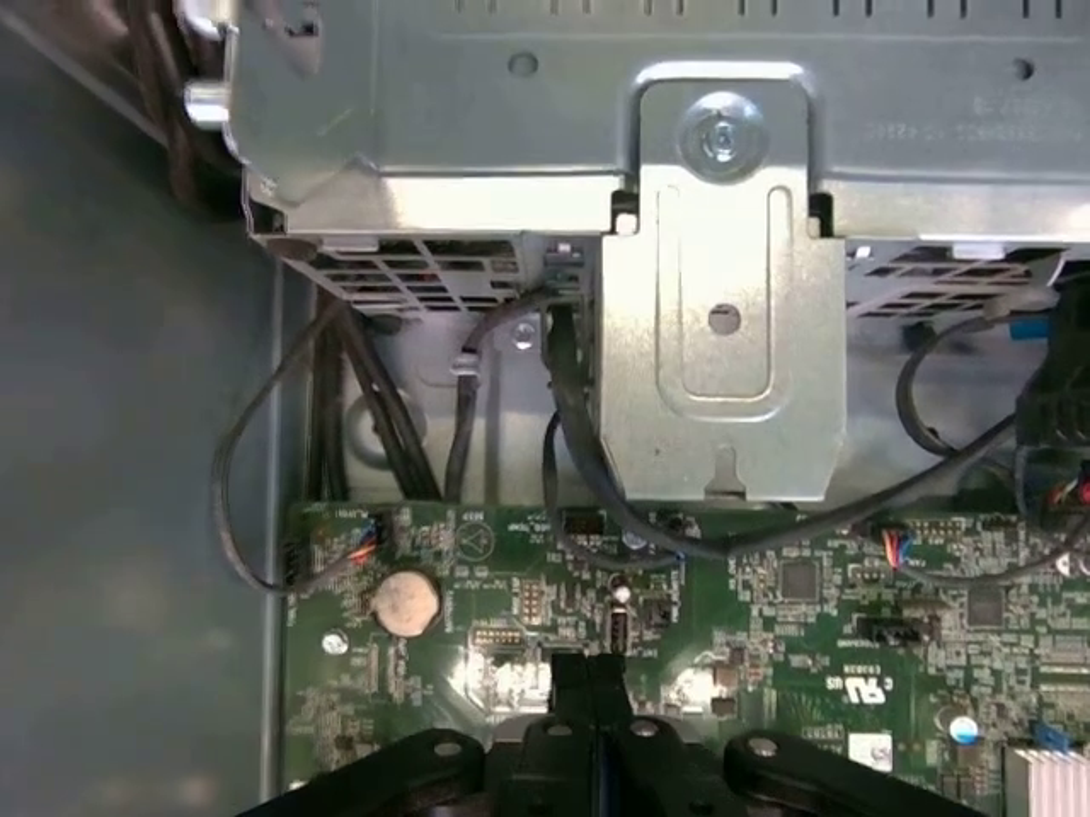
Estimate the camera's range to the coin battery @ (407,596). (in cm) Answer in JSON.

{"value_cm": 20.8}

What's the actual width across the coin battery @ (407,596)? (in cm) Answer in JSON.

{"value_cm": 2.1}

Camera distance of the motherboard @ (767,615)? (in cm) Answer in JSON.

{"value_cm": 21.1}

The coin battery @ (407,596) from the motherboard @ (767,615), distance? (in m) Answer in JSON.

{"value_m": 0.112}

